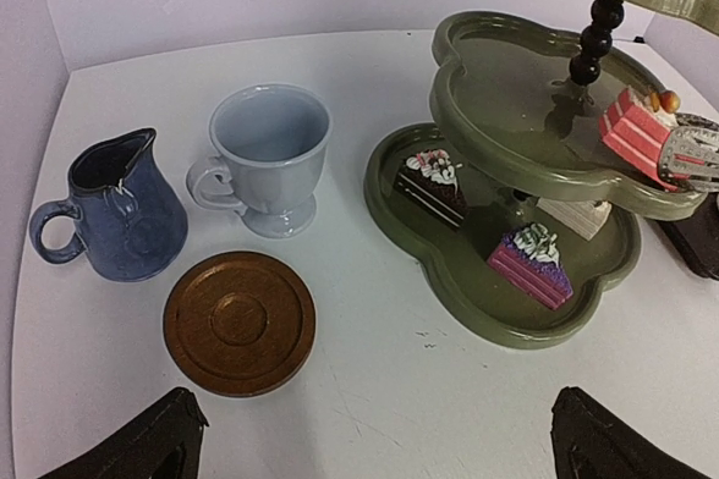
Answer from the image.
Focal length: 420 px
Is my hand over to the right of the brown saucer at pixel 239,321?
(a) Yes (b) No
(a)
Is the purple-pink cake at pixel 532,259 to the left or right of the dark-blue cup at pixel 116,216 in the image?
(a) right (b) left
(a)
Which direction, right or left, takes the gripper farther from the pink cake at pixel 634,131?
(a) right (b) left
(b)
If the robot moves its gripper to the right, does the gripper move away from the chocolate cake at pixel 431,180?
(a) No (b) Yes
(a)
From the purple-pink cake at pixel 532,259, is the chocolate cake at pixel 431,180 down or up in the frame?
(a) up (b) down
(a)
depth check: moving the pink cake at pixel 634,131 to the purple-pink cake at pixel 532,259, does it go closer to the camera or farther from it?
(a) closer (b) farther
(b)
